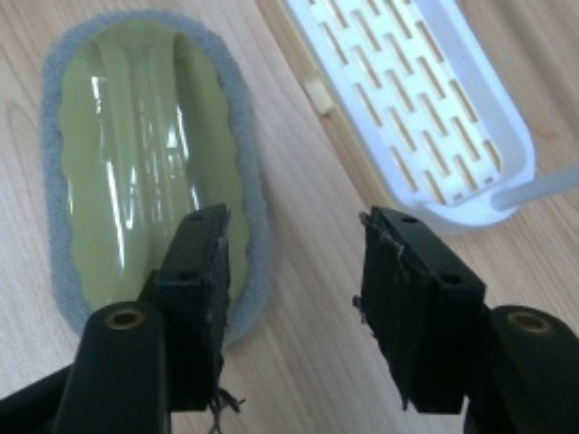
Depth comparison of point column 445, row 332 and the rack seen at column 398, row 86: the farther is the rack seen at column 398, row 86.
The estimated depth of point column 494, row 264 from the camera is 221 millimetres.
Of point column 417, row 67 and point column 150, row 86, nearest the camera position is point column 150, row 86.
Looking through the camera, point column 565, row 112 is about 249 millimetres away.
